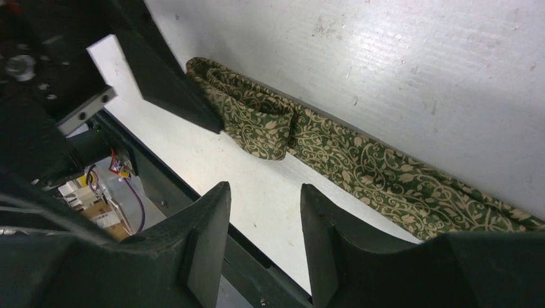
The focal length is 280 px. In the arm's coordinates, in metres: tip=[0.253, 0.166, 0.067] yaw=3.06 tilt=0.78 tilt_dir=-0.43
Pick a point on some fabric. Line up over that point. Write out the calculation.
Fabric: pixel (423, 199)
Where the gripper would land: (314, 151)
Gap right in the image ~ 0.066 m
Gap up in the image ~ 0.002 m
Image right, in the arm's axes = (cos(yaw), sin(yaw)) = (cos(3.06), sin(3.06)) = (-0.997, 0.082)
Image up, in the arm's axes = (-sin(yaw), cos(yaw)) = (-0.082, -0.997)
Move = gap right * image right + gap up * image up = 0.066 * (-0.997, 0.082) + 0.002 * (-0.082, -0.997) = (-0.066, 0.003) m
Goal = tip + move = (0.253, 0.166) + (-0.066, 0.003) = (0.187, 0.169) m
Length of the move = sqrt((-0.066)**2 + 0.003**2) = 0.066 m
Lined up before moving (within 0.02 m)? 0.066 >= 0.02, so no
